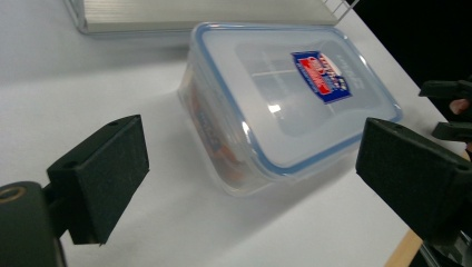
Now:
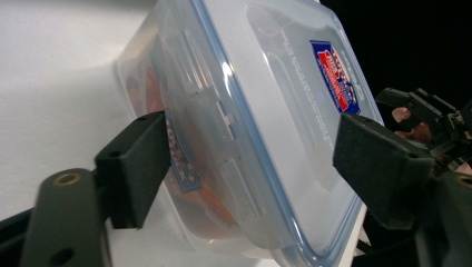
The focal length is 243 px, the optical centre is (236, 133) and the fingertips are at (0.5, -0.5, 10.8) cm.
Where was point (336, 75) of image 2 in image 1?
[320, 72]
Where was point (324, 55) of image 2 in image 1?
[307, 60]
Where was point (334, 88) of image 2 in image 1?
[314, 80]
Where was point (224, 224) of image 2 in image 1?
[235, 165]
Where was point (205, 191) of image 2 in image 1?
[223, 147]
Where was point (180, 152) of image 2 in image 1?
[209, 128]
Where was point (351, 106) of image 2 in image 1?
[336, 92]
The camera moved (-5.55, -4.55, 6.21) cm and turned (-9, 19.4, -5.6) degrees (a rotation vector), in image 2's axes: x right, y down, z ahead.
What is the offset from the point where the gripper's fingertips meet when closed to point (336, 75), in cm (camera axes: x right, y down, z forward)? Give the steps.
Match in image 1: (320, 72)
Lens distortion: small
Corrected for the turn = (320, 72) rotated by (9, -19.4, 5.6) degrees = (244, 39)
Shift in x = 244 - 336 = -92 px
Pixels from centre = 244 - 236 = 8 px
Depth = (focal length · move right - pixels from centre · move ahead) / shift = (243 · (-5.55) - 8 · 6.21) / (-92) = (-1348.65 - 49.68) / (-92) = -1398.33 / (-92) = 15.2 cm
Right of the camera = (x - centre x) · depth / focal length = (336 - 236) · 15.2 / 243 = 6.3 cm
Down from the camera = (y - centre y) · depth / focal length = (75 - 133) · 15.2 / 243 = -3.6 cm
From the fingertips = (right, down, depth) - fingertips = (6.3, -3.6, 15.2) - (0.5, -0.5, 10.8) = (5.8, -3.1, 4.4) cm
Is that point where the fingertips would close? no
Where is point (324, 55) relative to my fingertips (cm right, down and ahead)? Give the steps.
Match in image 1: (307, 60)
Lens distortion: small
Corrected for the turn = (307, 60) rotated by (9, -19.4, 5.6) degrees = (233, 24)
Shift in x = 233 - 324 = -91 px
Pixels from centre = 233 - 236 = -3 px
Depth = (focal length · move right - pixels from centre · move ahead) / shift = (243 · (-5.55) - (-3) · 6.21) / (-91) = (-1348.65 - (-18.63)) / (-91) = -1330.02 / (-91) = 14.6 cm
Right of the camera ≈ 5.4 cm
Down from the camera ≈ -4.8 cm
From the fingertips = (right, down, depth) - fingertips = (5.4, -4.8, 14.6) - (0.5, -0.5, 10.8) = (4.9, -4.3, 3.8) cm
Is that point where the fingertips would close? no
